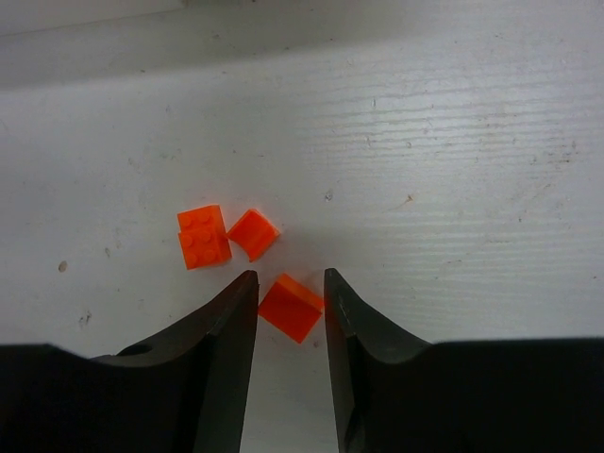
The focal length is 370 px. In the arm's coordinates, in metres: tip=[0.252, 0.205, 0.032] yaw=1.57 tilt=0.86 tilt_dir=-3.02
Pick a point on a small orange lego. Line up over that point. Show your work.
Small orange lego: pixel (202, 236)
Going straight down, the gripper lands at: (294, 274)
Gap right in the image ≈ -0.036 m
Gap up in the image ≈ 0.017 m
Image right, in the arm's axes = (cos(yaw), sin(yaw)) = (cos(1.57), sin(1.57)) = (0.001, 1.000)
Image up, in the arm's axes = (-sin(yaw), cos(yaw)) = (-1.000, 0.001)
Move = gap right × image right + gap up × image up = -0.036 × (0.001, 1.000) + 0.017 × (-1.000, 0.001) = (-0.017, -0.036) m
Target = tip + move = (0.252, 0.205) + (-0.017, -0.036) = (0.235, 0.169) m
Length of the move = √((-0.017)² + (-0.036)²) = 0.040 m
Lined up already (within 0.02 m)? 0.040 ≥ 0.02, so no
